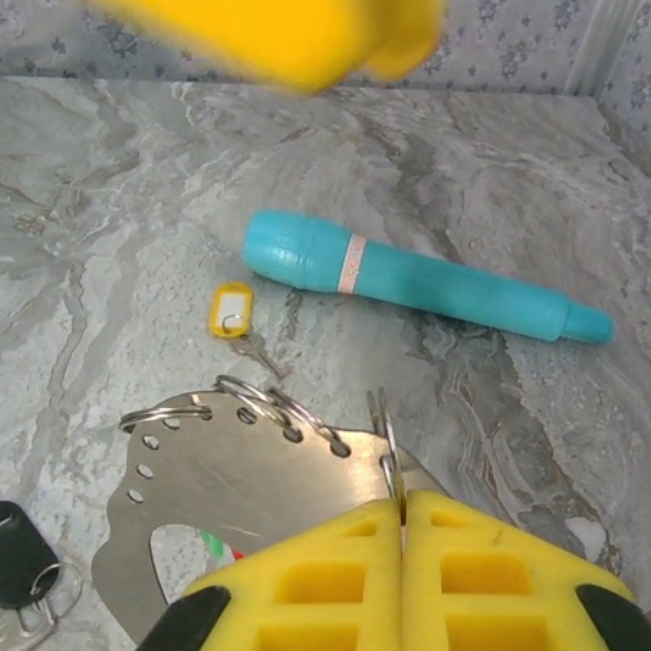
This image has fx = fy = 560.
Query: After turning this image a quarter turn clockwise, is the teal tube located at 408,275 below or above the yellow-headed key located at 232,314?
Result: Below.
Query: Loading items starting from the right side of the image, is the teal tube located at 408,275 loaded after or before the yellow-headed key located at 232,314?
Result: Before.
